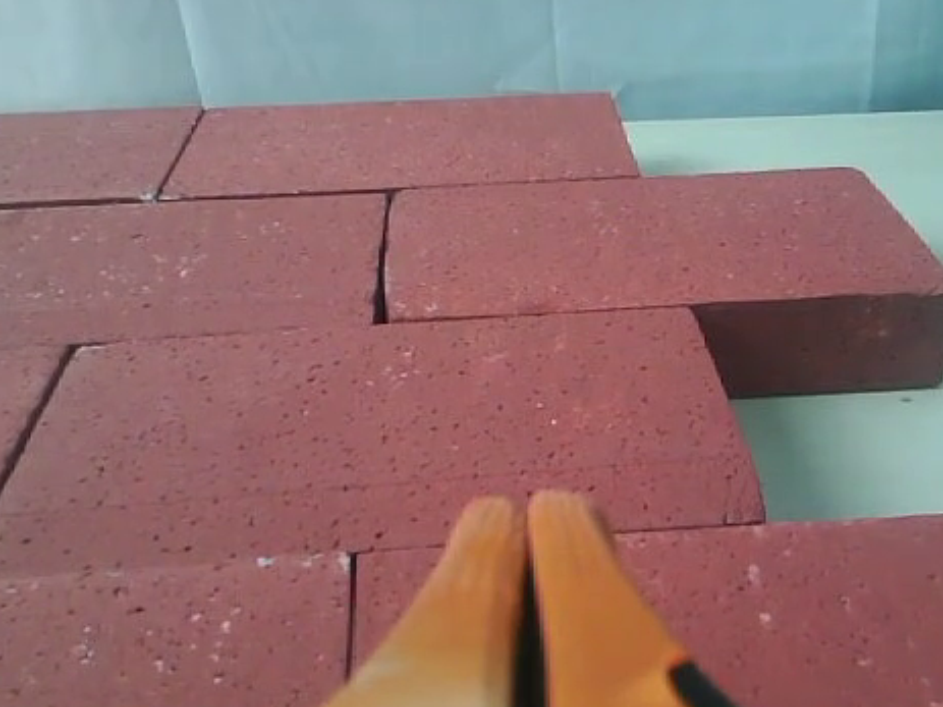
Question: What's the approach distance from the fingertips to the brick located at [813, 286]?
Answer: 288 mm from the fingertips.

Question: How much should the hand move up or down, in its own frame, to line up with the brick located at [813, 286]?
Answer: You'd move 66 mm down.

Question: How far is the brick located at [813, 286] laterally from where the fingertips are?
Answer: Around 117 mm to the right.

